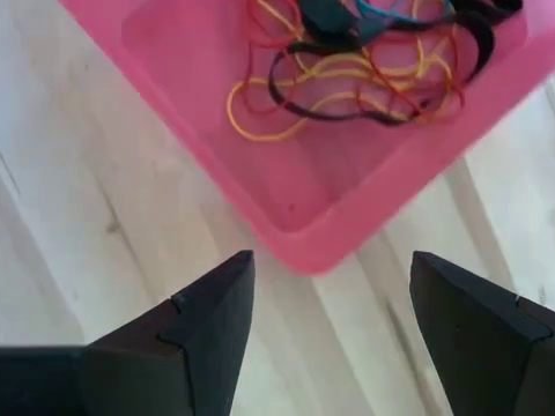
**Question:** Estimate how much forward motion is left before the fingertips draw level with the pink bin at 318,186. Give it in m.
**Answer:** 0.13 m

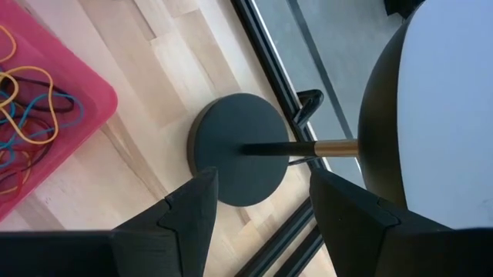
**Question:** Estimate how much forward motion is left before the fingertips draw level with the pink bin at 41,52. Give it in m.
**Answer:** 0.16 m

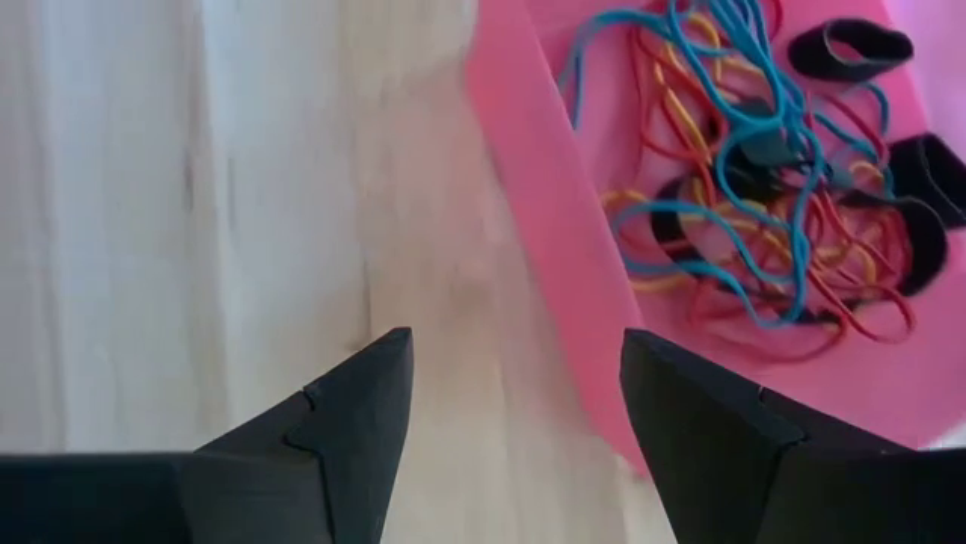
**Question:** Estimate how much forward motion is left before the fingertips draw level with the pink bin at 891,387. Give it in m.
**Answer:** 0.10 m

